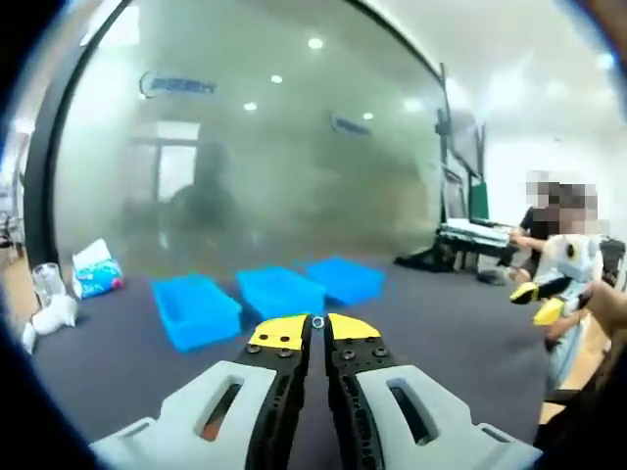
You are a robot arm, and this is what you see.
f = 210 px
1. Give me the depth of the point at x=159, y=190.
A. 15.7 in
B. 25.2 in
A
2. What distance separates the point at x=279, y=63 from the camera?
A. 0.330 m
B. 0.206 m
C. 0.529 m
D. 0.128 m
C
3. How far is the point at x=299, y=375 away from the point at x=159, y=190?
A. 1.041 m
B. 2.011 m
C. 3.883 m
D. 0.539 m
D
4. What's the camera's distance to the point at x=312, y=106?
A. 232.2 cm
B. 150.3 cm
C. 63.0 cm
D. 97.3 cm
C
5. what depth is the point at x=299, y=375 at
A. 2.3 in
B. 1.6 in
A
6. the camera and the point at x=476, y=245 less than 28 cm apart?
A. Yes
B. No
B
